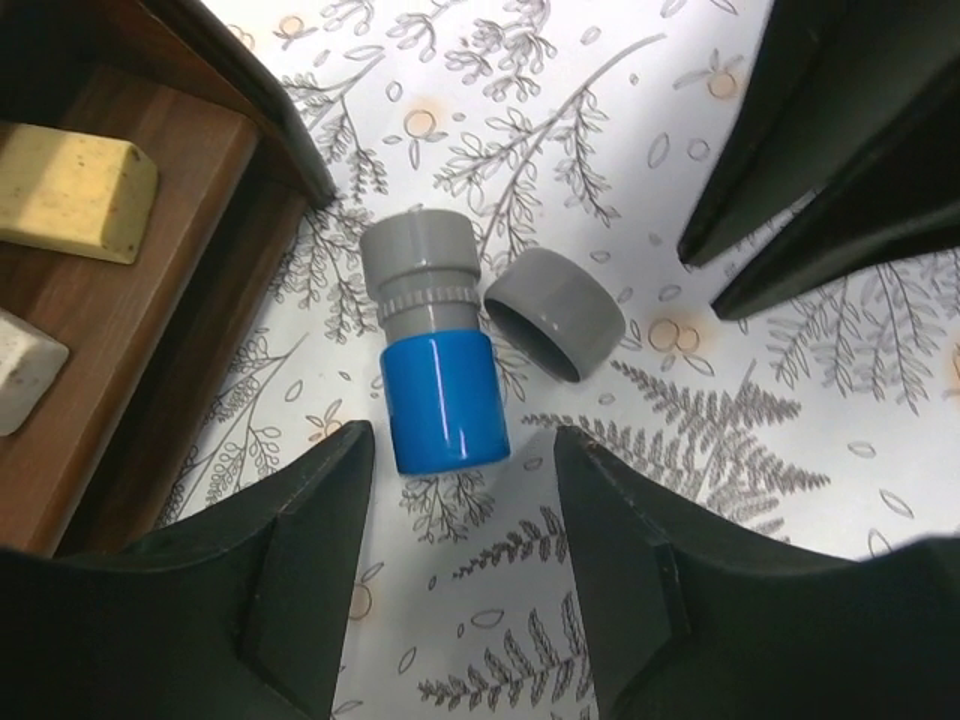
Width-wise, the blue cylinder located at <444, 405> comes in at 1.0 inches.
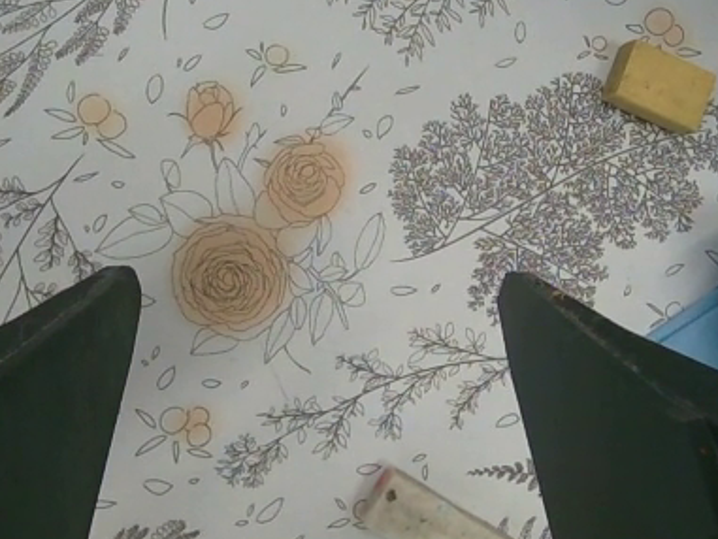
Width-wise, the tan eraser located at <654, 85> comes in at 1.0 inches.
